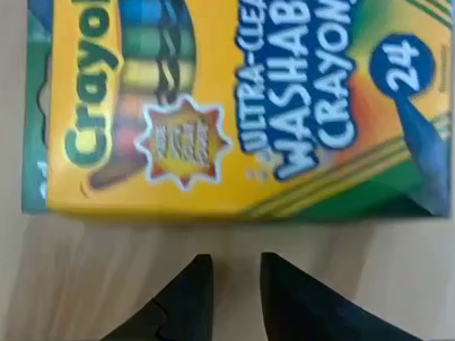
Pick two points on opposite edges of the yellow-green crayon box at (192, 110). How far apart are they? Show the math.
Actual size: about 8.6 cm
Edge pixels: (51, 110), (449, 110)
Size in the image = 449 - 51 = 398 px
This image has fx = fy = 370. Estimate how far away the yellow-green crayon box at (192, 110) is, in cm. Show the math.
Depth = focal length * actual size / size in the image = 370 * 8.6 / 398 = 8.0 cm
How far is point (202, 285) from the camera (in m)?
0.08
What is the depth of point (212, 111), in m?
0.08
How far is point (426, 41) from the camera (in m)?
0.08
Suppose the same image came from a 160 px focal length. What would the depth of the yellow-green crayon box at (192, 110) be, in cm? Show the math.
Depth = focal length * actual size / size in the image = 160 * 8.6 / 398 = 3.5 cm
